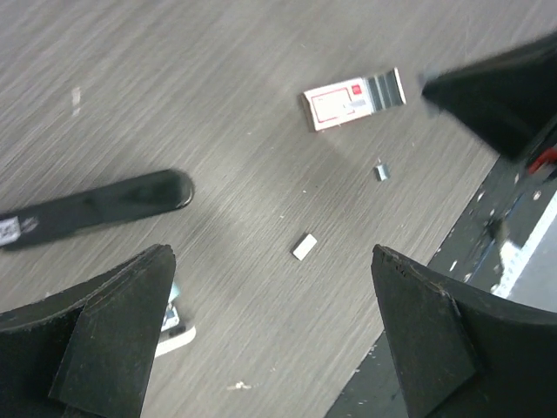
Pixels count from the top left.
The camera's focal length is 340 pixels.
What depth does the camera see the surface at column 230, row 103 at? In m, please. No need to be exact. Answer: ~0.32 meters
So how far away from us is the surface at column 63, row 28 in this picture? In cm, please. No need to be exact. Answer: ~27 centimeters
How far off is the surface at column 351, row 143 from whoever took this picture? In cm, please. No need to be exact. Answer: ~36 centimeters
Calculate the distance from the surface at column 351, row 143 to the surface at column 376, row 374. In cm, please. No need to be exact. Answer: ~25 centimeters
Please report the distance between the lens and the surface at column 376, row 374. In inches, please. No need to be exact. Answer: ~15 inches
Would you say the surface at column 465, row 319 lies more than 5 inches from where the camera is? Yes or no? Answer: No
